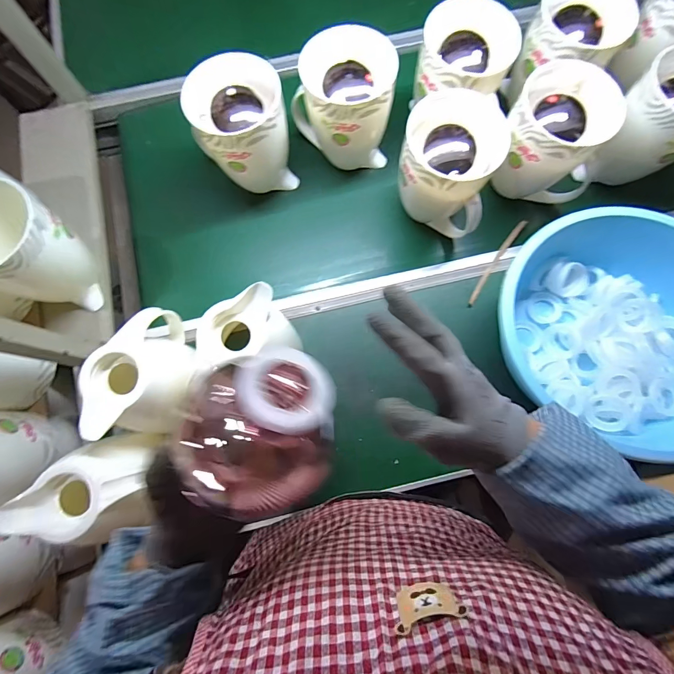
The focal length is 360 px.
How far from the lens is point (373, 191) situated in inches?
29.16

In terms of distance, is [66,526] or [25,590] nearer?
[66,526]

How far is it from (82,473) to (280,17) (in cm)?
152.1

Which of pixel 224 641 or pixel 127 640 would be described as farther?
pixel 127 640

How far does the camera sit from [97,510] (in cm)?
43.0

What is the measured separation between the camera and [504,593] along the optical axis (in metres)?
0.250

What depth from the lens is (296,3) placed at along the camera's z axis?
1.232 meters

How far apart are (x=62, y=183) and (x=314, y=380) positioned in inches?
30.08

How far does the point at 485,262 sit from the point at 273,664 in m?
0.664

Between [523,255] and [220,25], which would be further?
[220,25]

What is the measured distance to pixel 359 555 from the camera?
29.6 centimetres

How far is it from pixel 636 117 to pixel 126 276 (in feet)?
3.367

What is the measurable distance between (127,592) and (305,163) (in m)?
0.735

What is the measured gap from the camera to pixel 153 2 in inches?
43.72

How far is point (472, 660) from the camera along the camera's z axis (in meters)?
0.194

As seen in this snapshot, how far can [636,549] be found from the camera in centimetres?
25.6

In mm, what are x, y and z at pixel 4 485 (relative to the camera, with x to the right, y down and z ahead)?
(-471, 211, 511)

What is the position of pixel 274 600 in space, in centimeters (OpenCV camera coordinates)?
(-4.4, 18.7, 25.7)

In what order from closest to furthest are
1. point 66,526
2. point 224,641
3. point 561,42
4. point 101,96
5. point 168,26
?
point 224,641
point 66,526
point 561,42
point 101,96
point 168,26

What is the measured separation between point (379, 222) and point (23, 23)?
71.8cm

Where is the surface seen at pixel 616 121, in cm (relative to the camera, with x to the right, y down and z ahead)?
(42.3, -32.5, 54.6)

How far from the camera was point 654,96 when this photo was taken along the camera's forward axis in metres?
0.558

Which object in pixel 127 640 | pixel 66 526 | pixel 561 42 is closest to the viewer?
pixel 127 640
